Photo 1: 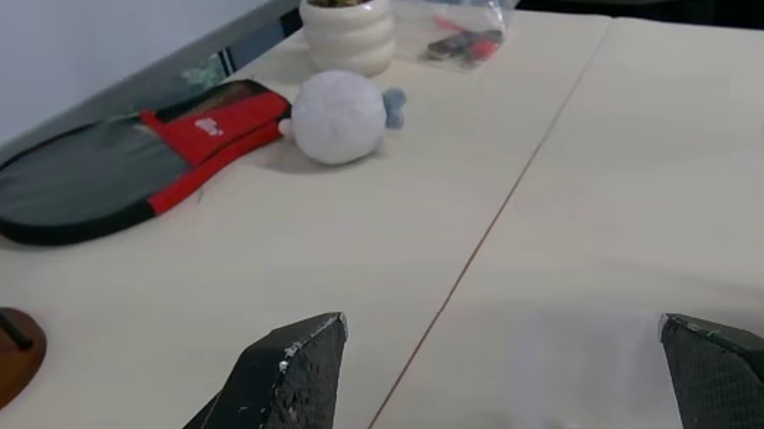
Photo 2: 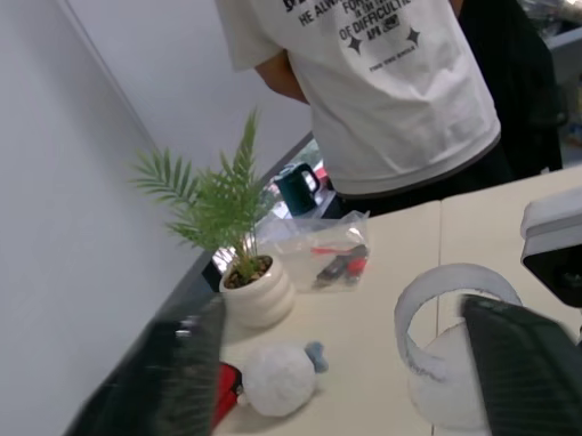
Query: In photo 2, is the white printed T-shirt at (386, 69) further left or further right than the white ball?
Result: right
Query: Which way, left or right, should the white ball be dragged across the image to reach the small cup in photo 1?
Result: right
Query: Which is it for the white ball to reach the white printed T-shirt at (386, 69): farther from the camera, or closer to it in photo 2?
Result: farther
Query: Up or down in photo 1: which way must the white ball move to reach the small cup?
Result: down
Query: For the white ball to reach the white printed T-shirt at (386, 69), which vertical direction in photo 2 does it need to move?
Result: up
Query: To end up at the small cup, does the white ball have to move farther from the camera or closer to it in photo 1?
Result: closer
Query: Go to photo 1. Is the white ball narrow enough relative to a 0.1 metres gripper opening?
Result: yes
